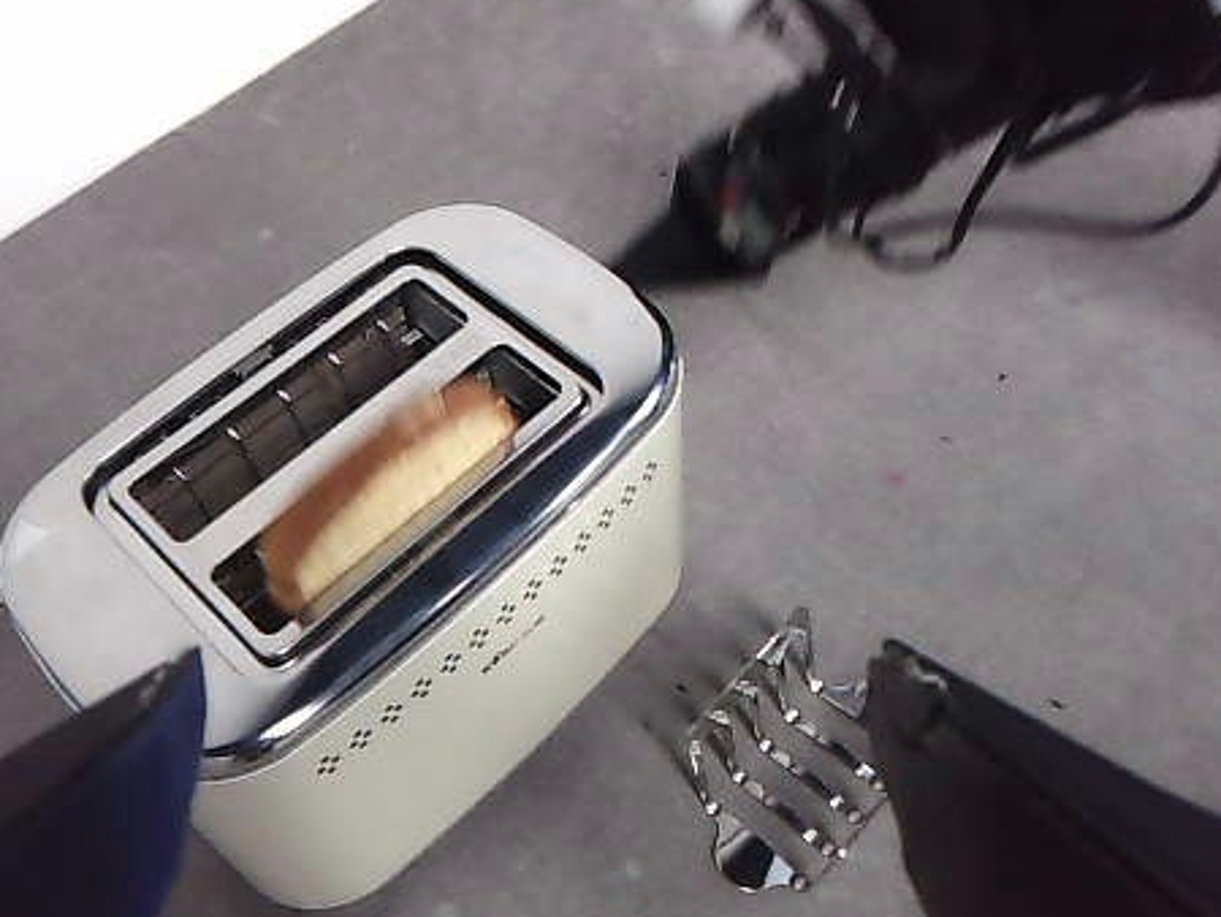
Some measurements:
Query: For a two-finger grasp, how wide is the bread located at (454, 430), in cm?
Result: Roughly 3.1 centimeters.
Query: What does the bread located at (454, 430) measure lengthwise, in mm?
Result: Probably 107 millimeters.
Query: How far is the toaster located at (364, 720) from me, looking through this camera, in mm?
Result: Roughly 418 millimeters.
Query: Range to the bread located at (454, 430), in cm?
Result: The depth is 43.6 centimeters.
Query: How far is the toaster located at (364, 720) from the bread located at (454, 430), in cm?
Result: They're about 10.4 centimeters apart.
